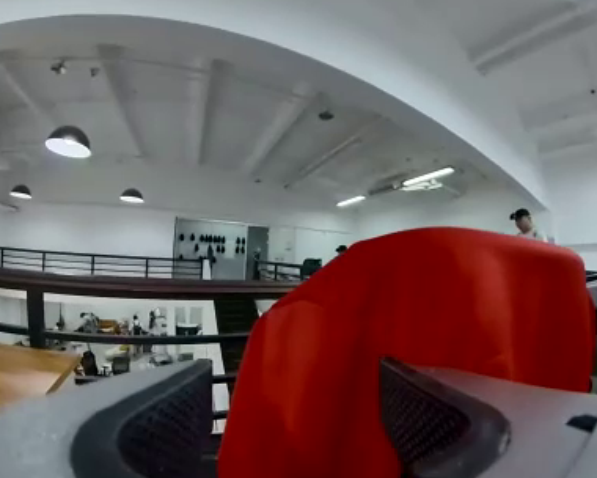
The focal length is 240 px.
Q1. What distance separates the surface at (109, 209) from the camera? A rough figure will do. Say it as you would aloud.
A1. seventeen feet

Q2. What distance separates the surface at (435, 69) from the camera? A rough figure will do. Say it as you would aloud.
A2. six feet

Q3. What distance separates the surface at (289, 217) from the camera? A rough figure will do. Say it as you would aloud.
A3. twenty-four feet

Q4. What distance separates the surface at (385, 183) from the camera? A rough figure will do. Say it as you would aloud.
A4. twenty feet

